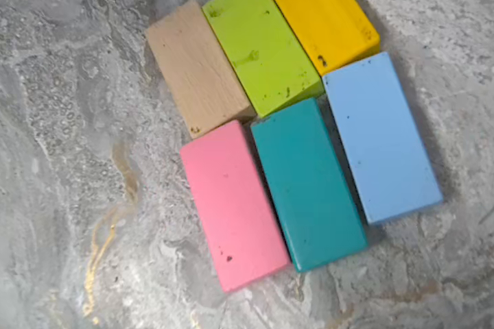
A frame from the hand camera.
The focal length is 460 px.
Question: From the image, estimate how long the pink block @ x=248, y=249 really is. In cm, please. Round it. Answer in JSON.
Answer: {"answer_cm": 5}

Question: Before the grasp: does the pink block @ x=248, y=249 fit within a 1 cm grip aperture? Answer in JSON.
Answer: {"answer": false}

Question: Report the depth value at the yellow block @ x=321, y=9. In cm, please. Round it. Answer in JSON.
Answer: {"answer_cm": 16}

